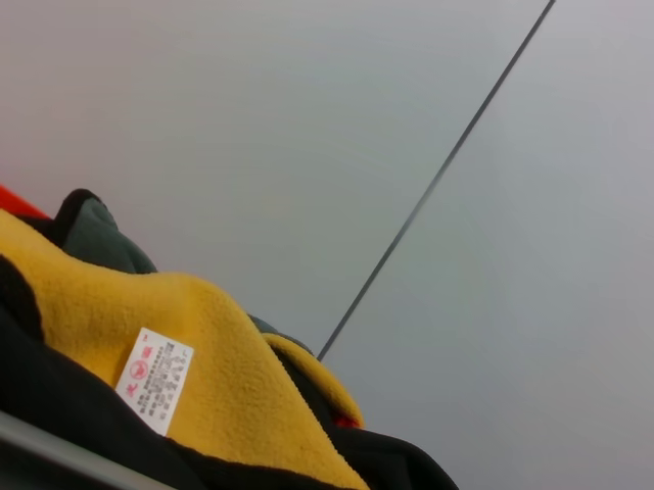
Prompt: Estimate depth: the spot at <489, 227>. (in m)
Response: Around 0.513 meters

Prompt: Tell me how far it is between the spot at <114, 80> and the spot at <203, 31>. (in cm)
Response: Around 7.5 centimeters

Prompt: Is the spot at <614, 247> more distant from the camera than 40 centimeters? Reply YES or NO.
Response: YES

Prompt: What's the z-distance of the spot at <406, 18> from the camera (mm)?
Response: Around 505 millimeters

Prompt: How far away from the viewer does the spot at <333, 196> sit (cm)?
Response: Around 48.2 centimeters

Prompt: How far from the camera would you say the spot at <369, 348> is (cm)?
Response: Around 47.9 centimeters

